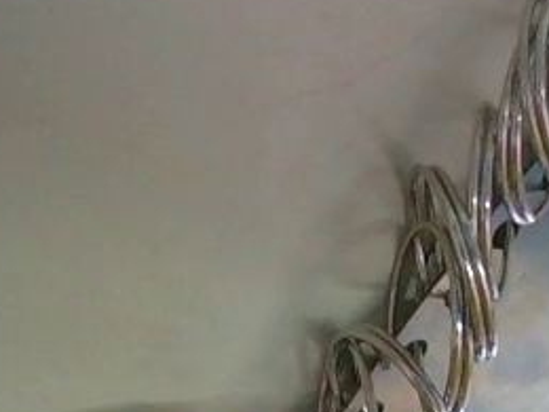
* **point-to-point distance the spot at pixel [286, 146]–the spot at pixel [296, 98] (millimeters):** 6
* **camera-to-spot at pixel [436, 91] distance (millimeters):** 96
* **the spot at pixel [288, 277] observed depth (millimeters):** 101
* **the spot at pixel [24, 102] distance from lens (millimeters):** 77
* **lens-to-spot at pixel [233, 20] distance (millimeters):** 81
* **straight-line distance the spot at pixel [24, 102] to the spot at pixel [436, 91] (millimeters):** 46
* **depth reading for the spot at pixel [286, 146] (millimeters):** 91
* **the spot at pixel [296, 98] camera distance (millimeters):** 89
